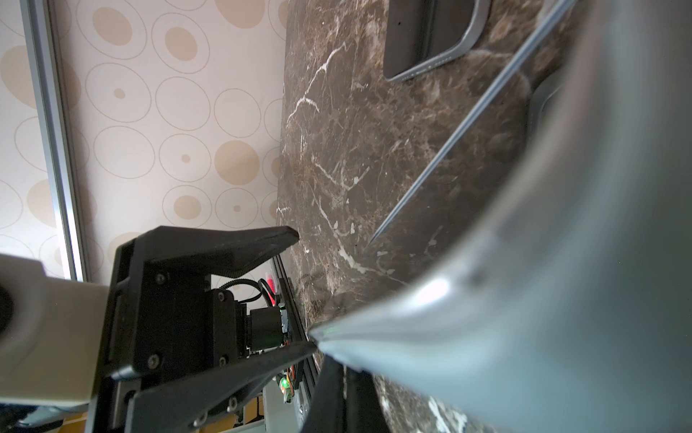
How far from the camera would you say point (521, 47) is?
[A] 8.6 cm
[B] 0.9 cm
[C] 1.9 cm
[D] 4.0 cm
A
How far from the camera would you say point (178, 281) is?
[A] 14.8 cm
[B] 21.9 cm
A
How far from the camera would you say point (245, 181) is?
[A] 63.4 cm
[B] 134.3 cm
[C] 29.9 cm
A
